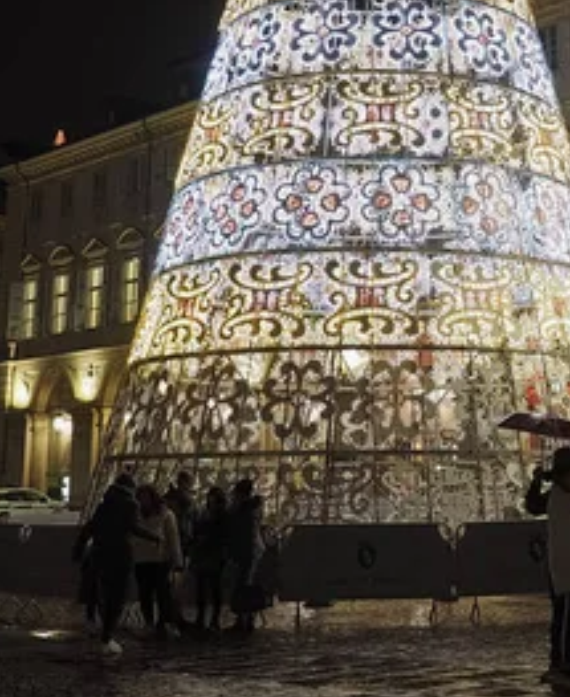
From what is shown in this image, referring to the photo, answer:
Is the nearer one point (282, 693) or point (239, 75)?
point (282, 693)

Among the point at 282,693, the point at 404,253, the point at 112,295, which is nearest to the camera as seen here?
the point at 282,693

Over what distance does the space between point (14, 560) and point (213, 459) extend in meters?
4.22

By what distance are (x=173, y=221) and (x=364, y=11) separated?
272cm

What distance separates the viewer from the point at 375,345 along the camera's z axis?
12475mm

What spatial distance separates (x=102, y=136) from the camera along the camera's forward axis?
48039 millimetres

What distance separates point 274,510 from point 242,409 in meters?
1.07

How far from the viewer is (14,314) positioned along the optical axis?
51.5 meters

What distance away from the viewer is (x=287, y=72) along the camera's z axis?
12879mm

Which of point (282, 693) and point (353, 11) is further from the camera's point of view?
point (353, 11)

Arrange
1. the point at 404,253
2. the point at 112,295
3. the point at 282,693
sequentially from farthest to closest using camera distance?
the point at 112,295, the point at 404,253, the point at 282,693

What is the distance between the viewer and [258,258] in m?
12.8

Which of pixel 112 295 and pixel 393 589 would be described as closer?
pixel 393 589

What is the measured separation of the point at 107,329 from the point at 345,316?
34.5m

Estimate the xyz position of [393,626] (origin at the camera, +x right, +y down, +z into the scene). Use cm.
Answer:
(98, 250, 1330)

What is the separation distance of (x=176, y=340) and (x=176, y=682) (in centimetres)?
407

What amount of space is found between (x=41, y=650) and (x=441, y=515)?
4173mm

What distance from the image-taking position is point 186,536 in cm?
1379

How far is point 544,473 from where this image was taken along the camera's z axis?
9981 millimetres

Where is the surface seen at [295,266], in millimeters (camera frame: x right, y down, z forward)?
(95, -734, 12677)

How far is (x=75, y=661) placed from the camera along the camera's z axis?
11.1 metres

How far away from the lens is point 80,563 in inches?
521

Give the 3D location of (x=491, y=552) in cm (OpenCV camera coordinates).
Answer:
(196, 191, 1387)
